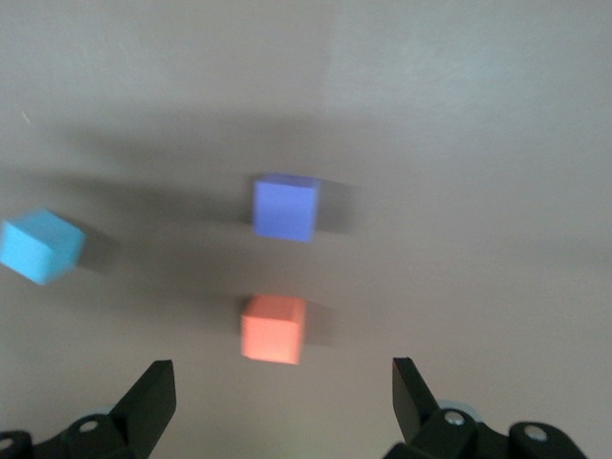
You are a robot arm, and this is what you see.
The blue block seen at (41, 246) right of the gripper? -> no
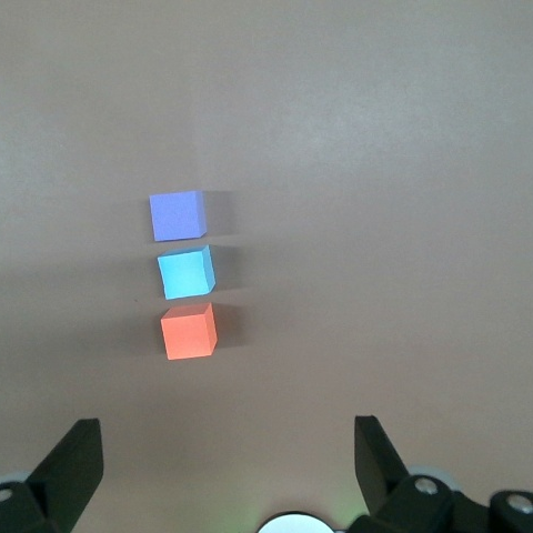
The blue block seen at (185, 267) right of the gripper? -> no
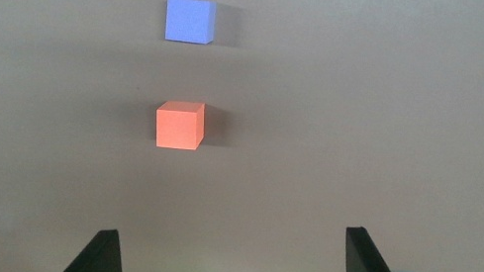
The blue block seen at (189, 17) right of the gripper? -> no
